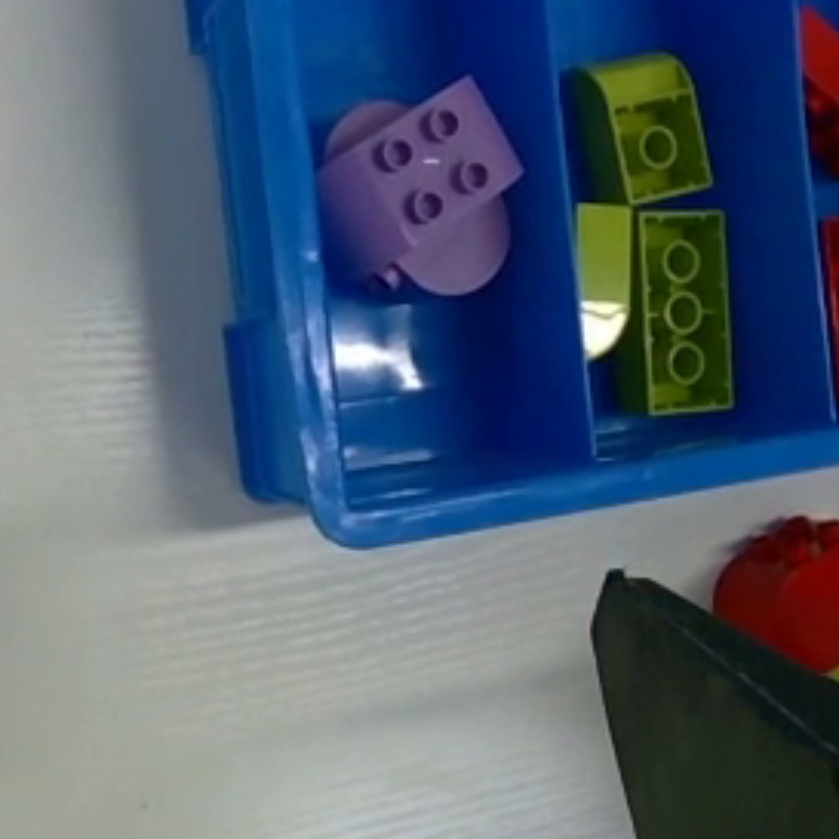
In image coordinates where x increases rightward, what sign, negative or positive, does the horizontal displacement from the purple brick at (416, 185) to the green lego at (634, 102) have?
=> positive
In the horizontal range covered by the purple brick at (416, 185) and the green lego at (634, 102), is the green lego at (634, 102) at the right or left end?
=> right
